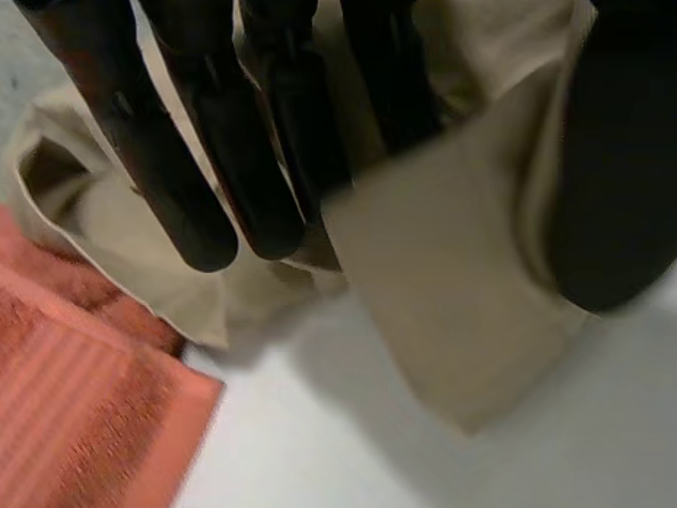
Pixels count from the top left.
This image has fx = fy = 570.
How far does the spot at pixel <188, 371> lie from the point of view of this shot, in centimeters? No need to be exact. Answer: 22 centimeters
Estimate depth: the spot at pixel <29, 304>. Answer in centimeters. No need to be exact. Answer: 21 centimeters
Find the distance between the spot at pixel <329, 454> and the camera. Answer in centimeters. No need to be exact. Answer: 18 centimeters
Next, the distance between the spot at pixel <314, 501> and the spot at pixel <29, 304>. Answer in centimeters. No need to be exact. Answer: 12 centimeters
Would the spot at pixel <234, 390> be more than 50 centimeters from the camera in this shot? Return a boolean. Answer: False
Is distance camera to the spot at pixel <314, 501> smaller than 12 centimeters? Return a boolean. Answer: False
